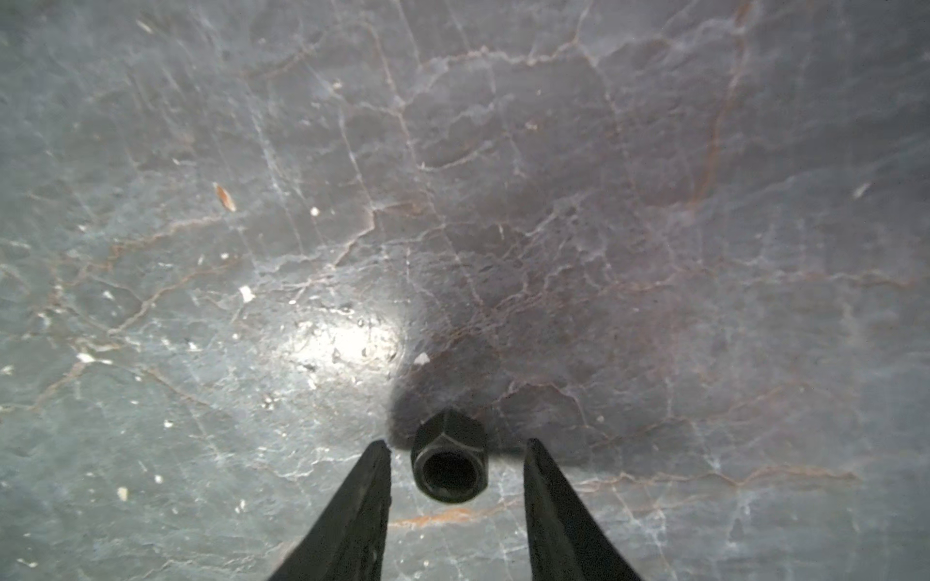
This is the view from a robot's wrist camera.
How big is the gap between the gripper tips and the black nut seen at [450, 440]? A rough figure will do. Approximately 1 cm.
